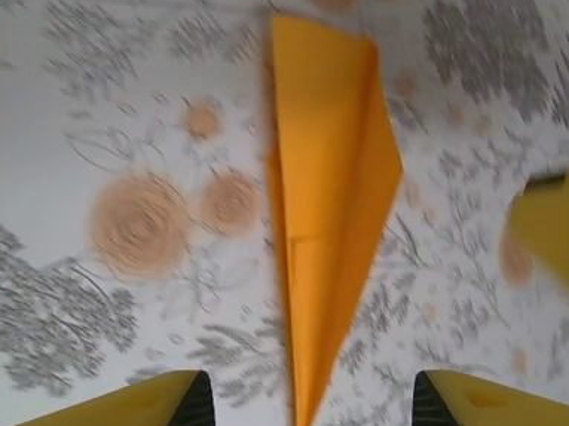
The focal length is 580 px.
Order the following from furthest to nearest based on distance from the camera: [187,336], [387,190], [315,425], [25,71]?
1. [387,190]
2. [315,425]
3. [187,336]
4. [25,71]

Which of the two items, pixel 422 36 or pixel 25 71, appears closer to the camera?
pixel 25 71

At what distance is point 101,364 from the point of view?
0.217 meters

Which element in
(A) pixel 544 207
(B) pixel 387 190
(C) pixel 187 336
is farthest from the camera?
(B) pixel 387 190

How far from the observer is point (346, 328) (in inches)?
10.95

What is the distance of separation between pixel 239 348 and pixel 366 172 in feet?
0.360

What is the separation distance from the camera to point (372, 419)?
293 millimetres

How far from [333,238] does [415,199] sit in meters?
0.073

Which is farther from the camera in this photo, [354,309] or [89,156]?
[354,309]

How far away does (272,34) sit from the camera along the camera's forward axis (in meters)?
0.279

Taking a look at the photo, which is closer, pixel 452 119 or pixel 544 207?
pixel 544 207

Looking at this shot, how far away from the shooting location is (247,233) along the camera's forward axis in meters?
0.260

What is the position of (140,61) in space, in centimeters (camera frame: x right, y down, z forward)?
(-5.9, -6.2, 23.7)

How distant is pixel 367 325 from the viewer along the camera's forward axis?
11.70 inches

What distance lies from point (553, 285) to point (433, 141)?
153 millimetres

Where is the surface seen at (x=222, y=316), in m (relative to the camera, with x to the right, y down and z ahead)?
(-0.026, 0.044, 0.248)

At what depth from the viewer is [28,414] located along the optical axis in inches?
7.92

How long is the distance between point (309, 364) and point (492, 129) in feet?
0.699

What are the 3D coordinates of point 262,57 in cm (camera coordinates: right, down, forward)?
(-1.1, -7.5, 27.4)

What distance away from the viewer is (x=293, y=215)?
10.57 inches

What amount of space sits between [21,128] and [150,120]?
5.0cm

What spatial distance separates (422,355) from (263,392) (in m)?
0.105

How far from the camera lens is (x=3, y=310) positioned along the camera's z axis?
19.9 centimetres
